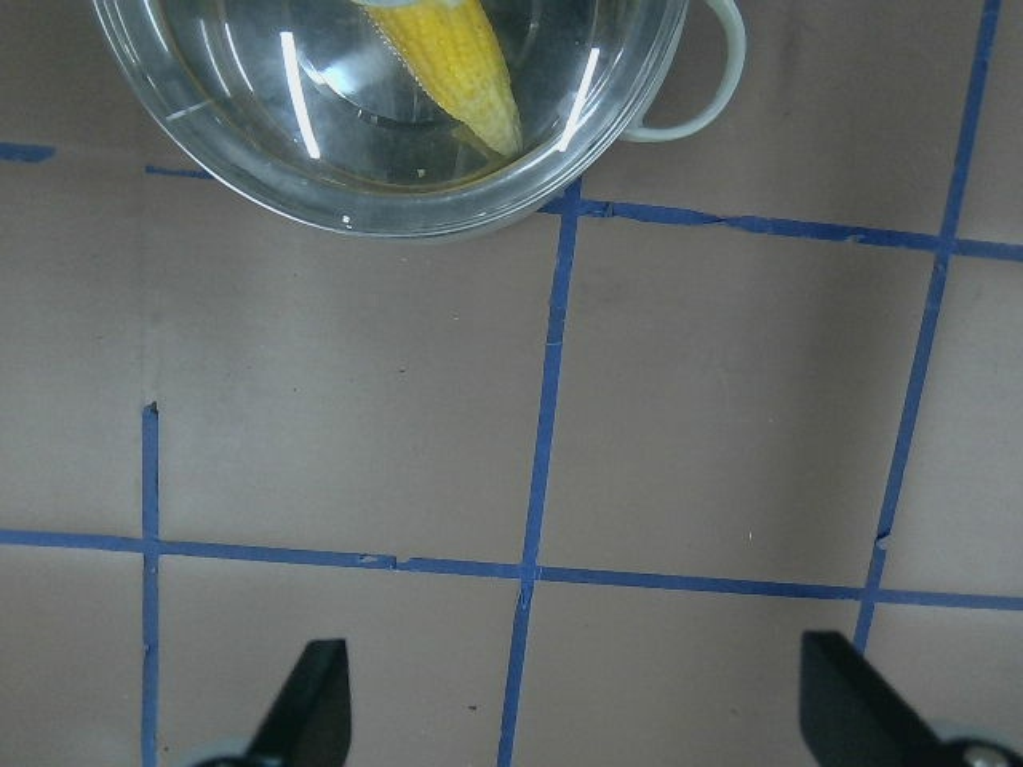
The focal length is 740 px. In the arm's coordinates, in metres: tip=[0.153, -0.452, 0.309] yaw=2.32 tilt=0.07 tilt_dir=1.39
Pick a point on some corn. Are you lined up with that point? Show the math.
Corn: pixel (445, 40)
Where the gripper would land: (515, 403)
Gap right in the picture ≈ -0.033 m
Gap up in the picture ≈ 0.188 m
Picture right, in the arm's axes = (cos(yaw), sin(yaw)) = (cos(2.32), sin(2.32)) = (-0.681, 0.732)
Picture up, in the arm's axes = (-sin(yaw), cos(yaw)) = (-0.732, -0.681)
Move = gap right × picture right + gap up × picture up = -0.033 × (-0.681, 0.732) + 0.188 × (-0.732, -0.681) = (-0.115, -0.152) m
Goal = tip + move = (0.153, -0.452) + (-0.115, -0.152) = (0.038, -0.604) m
Distance to move = √((-0.115)² + (-0.152)²) = 0.191 m
Lined up (within 0.02 m)? 0.191 ≥ 0.02, so no
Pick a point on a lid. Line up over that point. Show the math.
Lid: pixel (392, 119)
Where the gripper would land: (515, 403)
Gap right in the picture ≈ -0.065 m
Gap up in the picture ≈ 0.166 m
Picture right, in the arm's axes = (cos(yaw), sin(yaw)) = (cos(2.32), sin(2.32)) = (-0.681, 0.732)
Picture up, in the arm's axes = (-sin(yaw), cos(yaw)) = (-0.732, -0.681)
Move = gap right × picture right + gap up × picture up = -0.065 × (-0.681, 0.732) + 0.166 × (-0.732, -0.681) = (-0.077, -0.161) m
Goal = tip + move = (0.153, -0.452) + (-0.077, -0.161) = (0.076, -0.613) m
Distance to move = √((-0.077)² + (-0.161)²) = 0.178 m
Lined up already (within 0.02 m)? 0.178 ≥ 0.02, so no
